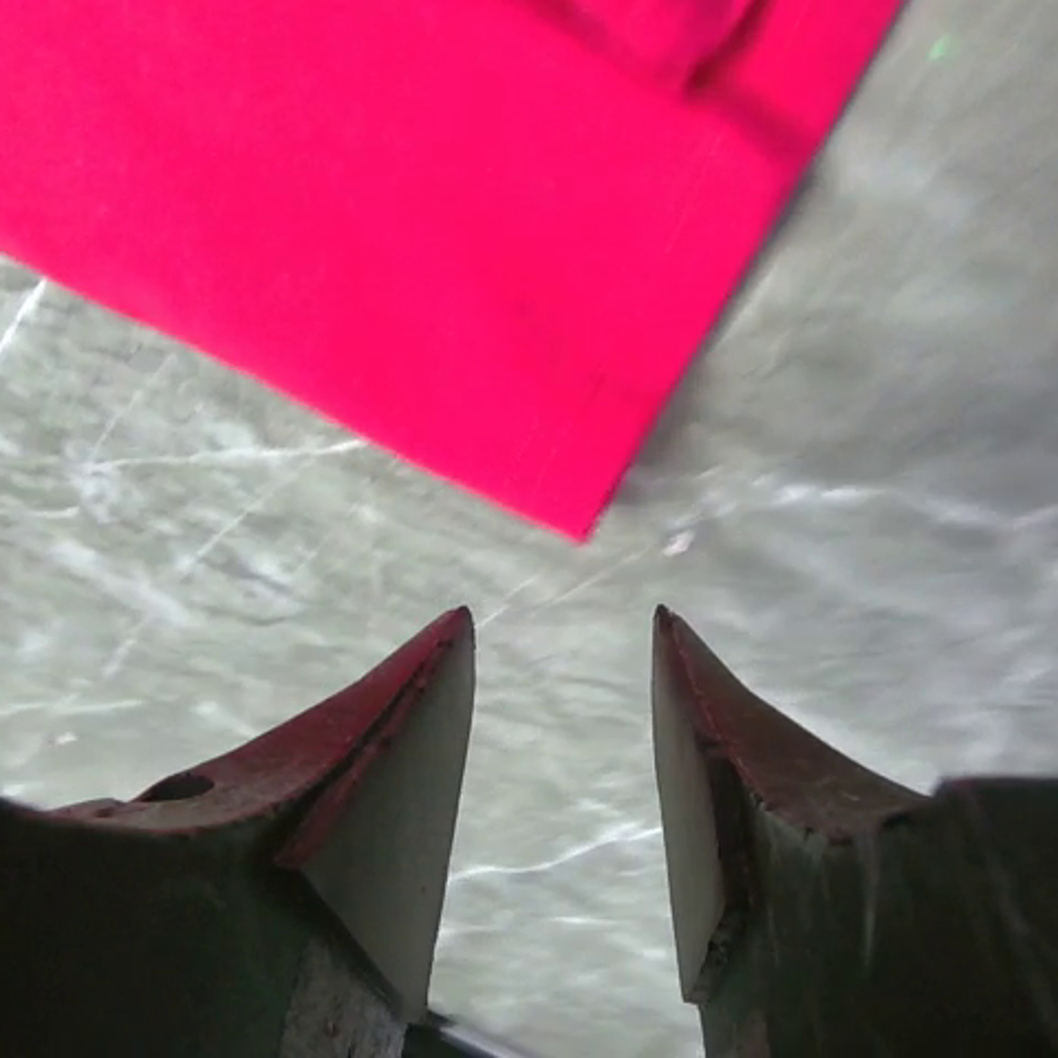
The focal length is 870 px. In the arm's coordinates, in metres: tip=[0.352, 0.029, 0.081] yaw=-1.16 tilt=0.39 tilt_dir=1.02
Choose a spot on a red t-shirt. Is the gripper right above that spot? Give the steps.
Red t-shirt: pixel (585, 472)
Where the gripper would land: (632, 461)
Offset right in the picture ≈ -0.011 m
Offset up in the picture ≈ -0.004 m
Picture right, in the arm's axes = (cos(yaw), sin(yaw)) = (cos(-1.16), sin(-1.16)) = (0.399, -0.917)
Picture up, in the arm's axes = (-sin(yaw), cos(yaw)) = (0.917, 0.399)
Move = offset right · picture right + offset up · picture up = -0.011 · (0.399, -0.917) + (-0.004) · (0.917, 0.399) = (-0.008, 0.008) m
Target = tip + move = (0.352, 0.029) + (-0.008, 0.008) = (0.344, 0.037) m
Length of the move = √((-0.008)² + 0.008²) = 0.011 m
Lined up (within 0.02 m)? 0.011 < 0.02, so yes
